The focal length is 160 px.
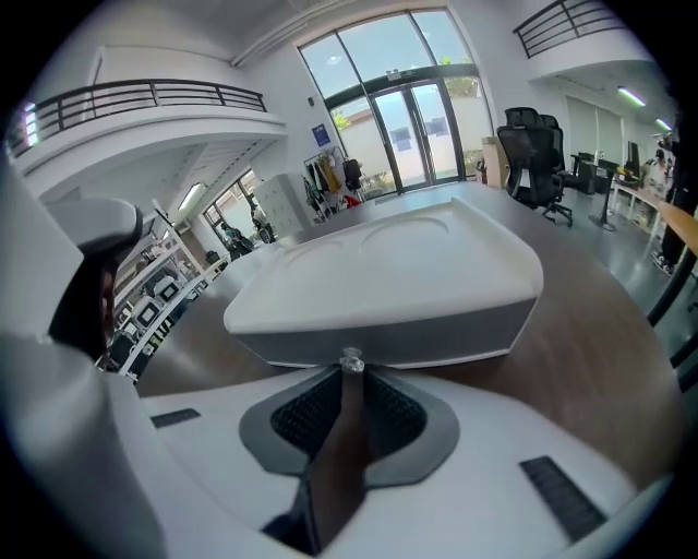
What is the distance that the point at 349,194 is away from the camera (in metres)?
3.71

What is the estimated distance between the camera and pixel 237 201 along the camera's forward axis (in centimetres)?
436.8

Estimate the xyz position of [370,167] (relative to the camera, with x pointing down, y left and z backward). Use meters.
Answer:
(-2.909, -0.455, -3.697)

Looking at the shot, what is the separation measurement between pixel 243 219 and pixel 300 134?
3322mm

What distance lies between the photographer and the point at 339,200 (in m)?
3.70

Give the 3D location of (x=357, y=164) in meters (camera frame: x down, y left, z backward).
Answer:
(-2.511, -0.099, -3.086)

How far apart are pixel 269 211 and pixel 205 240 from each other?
373.4 centimetres

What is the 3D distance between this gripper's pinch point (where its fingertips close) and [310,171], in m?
4.23

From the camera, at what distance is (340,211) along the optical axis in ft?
12.47

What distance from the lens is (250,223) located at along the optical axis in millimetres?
4815

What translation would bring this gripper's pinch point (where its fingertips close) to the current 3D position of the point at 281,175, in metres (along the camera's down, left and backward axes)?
(-2.717, 1.776, -3.411)

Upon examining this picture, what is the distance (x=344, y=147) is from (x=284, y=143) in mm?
1501

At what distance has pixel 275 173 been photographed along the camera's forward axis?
12.007 ft

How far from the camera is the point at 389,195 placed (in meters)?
4.08

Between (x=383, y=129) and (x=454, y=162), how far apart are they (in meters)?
1.92

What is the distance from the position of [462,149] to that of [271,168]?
193.11 inches

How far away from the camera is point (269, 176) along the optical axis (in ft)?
12.20

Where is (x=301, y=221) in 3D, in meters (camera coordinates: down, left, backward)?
(-1.617, 1.382, -4.171)

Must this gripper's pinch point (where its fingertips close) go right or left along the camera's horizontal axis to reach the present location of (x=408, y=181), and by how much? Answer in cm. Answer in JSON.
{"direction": "right", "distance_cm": 146.7}

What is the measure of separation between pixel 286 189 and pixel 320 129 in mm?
1668

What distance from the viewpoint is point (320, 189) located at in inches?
135.83
